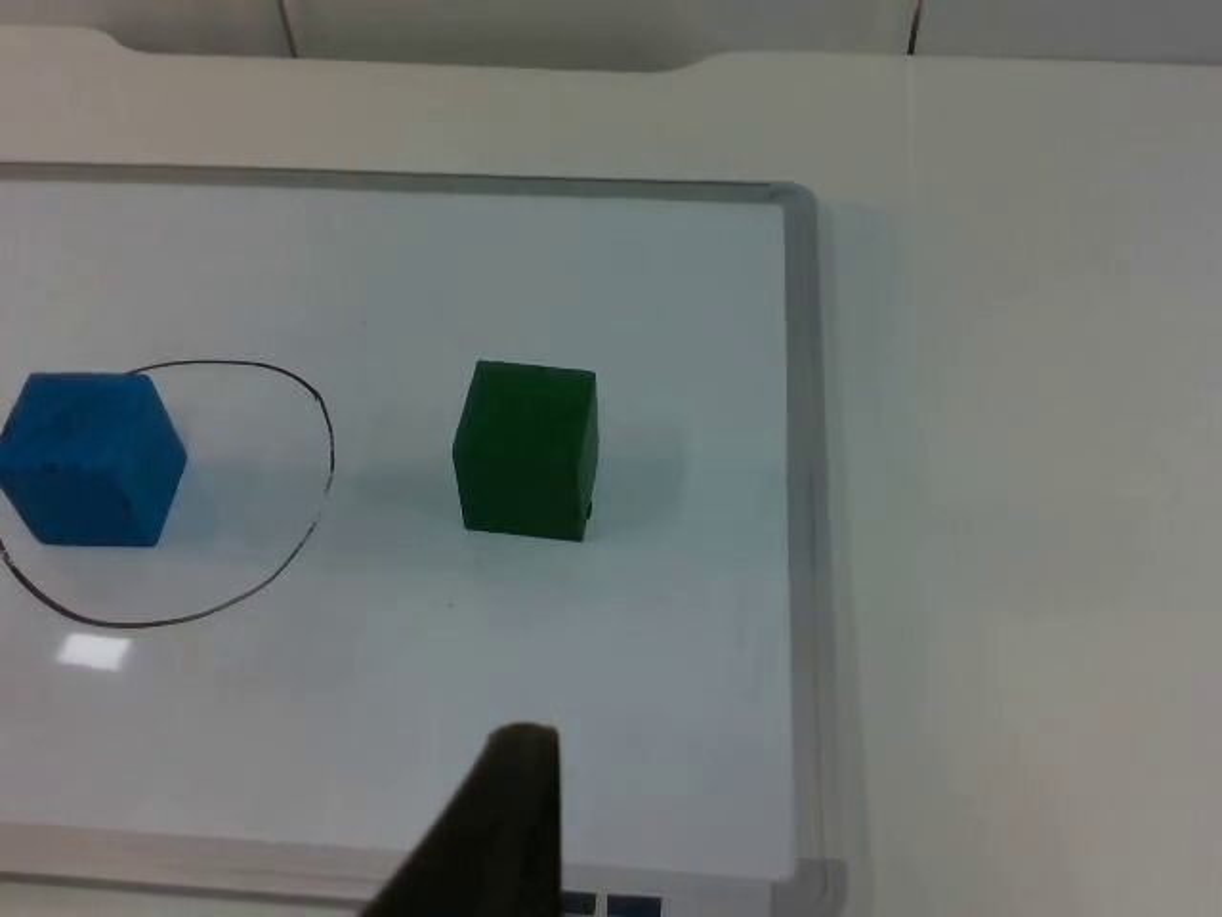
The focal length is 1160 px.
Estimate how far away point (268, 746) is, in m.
0.42
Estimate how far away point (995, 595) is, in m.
0.45
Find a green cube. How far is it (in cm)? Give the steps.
Location: (529, 453)
Edges: (517, 534), (534, 366)
Size in pixels = sqrt((534 - 517)**2 + (534 - 366)**2) = 169 px
Physical size ~ 6.8 cm
Distance from the camera = focal length * physical size / size in pixels = 1160 * 6.8 / 169 = 46.7 cm
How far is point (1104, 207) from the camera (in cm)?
60.1
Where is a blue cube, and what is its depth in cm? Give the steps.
Location: (88, 461)
Edges: (93, 373), (93, 545)
Size in pixels = 545 - 373 = 172 px
Physical size ~ 6.9 cm
Distance from the camera = focal length * physical size / size in pixels = 1160 * 6.9 / 172 = 46.5 cm
